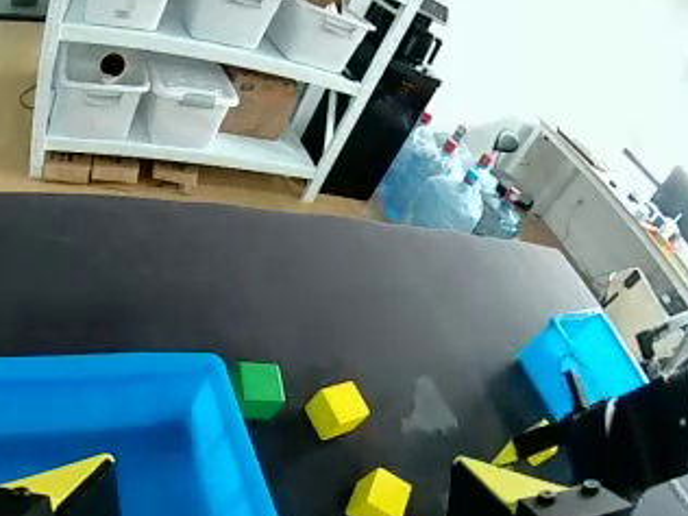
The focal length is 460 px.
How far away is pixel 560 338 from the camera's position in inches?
18.69

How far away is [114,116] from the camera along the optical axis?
1301 millimetres

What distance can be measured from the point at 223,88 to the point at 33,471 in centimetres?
147.5

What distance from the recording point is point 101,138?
133.6cm

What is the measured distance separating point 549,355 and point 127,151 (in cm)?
141.1

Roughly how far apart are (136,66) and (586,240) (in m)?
2.959

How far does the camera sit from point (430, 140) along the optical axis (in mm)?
1945

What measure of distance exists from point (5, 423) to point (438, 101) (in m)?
2.753

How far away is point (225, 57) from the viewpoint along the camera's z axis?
1.281m

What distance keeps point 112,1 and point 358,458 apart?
1322mm

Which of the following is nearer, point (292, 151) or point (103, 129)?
point (103, 129)

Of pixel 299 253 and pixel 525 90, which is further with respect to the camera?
pixel 525 90

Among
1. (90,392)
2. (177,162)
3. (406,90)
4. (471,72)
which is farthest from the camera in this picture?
(471,72)

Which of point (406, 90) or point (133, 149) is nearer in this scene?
point (133, 149)

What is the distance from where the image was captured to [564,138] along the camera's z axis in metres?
2.672

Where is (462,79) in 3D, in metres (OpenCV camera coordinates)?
(0.740, -1.084, 2.582)

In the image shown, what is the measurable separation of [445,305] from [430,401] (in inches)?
5.97

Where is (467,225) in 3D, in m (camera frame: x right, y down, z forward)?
(0.483, -0.132, 1.754)

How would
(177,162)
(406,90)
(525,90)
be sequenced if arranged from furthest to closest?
(525,90)
(406,90)
(177,162)

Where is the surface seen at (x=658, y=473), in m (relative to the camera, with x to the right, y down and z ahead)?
(0.214, 0.132, 0.225)

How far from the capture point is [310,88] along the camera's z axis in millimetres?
1775

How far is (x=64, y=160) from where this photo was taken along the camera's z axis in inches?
52.59

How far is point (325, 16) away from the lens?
1.344 metres
